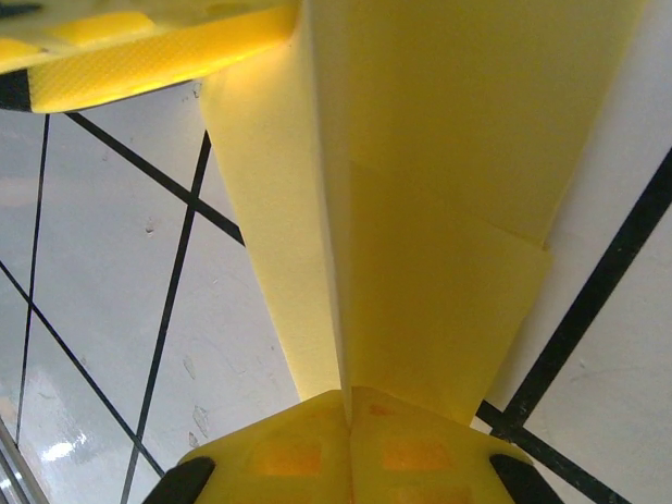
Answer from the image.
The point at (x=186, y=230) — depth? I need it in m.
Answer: 0.130m
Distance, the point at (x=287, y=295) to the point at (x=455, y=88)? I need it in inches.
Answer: 2.4in
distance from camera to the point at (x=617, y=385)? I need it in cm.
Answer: 6.9cm
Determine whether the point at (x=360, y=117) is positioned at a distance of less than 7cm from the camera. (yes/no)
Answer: no
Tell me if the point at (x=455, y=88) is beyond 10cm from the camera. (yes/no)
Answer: no
